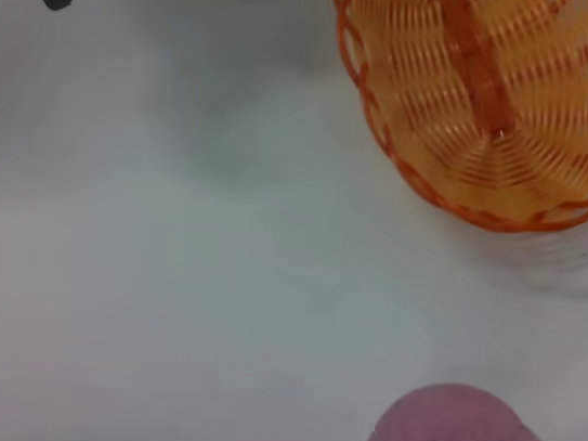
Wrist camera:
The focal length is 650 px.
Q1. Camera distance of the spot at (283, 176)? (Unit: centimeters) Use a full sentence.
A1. The spot at (283, 176) is at a depth of 30.3 centimeters.

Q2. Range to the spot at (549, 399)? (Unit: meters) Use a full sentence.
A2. The estimated depth of the spot at (549, 399) from the camera is 0.272 meters.

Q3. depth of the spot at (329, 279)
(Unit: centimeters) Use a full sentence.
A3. Seen from the camera, the spot at (329, 279) lies at a depth of 29.0 centimeters.

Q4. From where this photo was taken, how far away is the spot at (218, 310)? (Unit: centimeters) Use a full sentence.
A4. Seen from the camera, the spot at (218, 310) lies at a depth of 29.1 centimeters.

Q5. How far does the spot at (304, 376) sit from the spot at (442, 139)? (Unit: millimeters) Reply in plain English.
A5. Straight-line distance, the spot at (442, 139) to the spot at (304, 376): 121 millimeters.

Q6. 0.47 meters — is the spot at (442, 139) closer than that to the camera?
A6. Yes

